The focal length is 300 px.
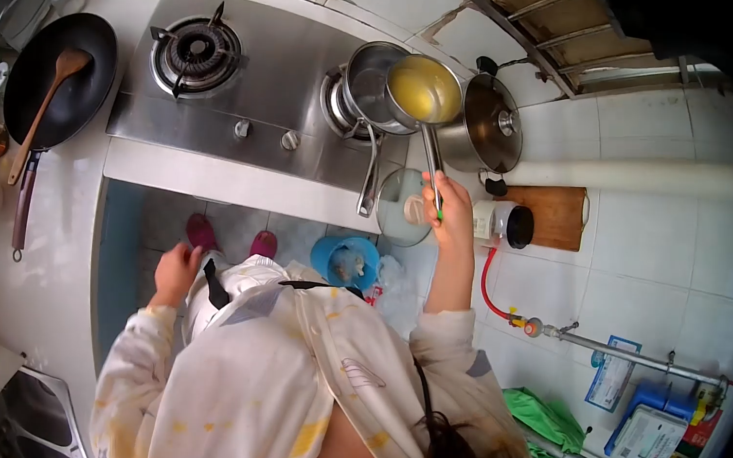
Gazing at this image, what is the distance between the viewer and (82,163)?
1.272 feet

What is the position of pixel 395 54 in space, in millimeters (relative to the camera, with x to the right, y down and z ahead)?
(72, -363, 548)

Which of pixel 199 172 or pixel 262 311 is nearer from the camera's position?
pixel 262 311

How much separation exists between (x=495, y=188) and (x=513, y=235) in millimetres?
134

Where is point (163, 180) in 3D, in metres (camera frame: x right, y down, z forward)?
(-0.397, -0.096, 0.485)

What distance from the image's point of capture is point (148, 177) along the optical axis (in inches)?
18.38

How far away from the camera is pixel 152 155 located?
0.466 meters

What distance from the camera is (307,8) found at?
580 millimetres

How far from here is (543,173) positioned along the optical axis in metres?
0.731

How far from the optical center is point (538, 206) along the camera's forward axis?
79.1 cm

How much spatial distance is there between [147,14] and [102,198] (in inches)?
17.15

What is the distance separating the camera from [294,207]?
0.622m

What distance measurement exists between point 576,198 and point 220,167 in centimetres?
91.1

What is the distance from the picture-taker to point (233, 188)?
0.558 meters

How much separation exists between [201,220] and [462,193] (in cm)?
112.7

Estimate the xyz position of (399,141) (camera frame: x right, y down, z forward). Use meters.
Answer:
(0.088, -0.225, 0.749)

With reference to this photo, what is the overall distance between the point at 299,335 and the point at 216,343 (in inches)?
3.70

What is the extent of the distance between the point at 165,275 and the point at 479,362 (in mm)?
522

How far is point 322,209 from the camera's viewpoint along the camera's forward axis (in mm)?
660
